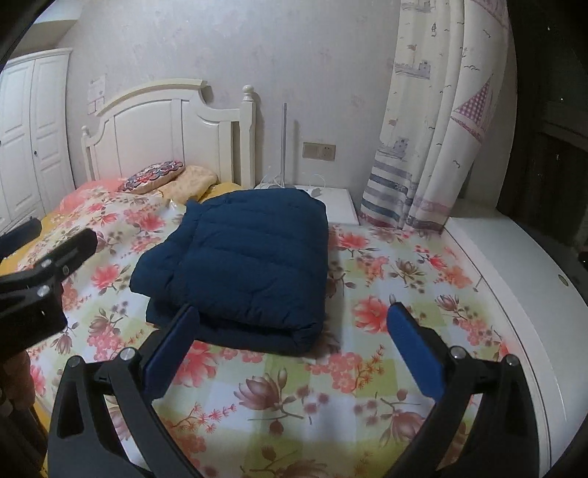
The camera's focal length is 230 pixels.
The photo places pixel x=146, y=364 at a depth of 6.1 cm.
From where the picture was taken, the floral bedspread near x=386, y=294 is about 36.4 cm away.
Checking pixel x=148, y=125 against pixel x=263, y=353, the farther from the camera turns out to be pixel x=148, y=125.
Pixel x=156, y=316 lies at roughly 26.6 cm from the camera.
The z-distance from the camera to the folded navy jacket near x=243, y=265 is 25.7 cm.
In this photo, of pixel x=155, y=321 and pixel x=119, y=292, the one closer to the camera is pixel x=155, y=321.
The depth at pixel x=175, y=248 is 26.8 cm.
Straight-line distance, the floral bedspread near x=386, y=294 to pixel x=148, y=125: 152.0 cm.
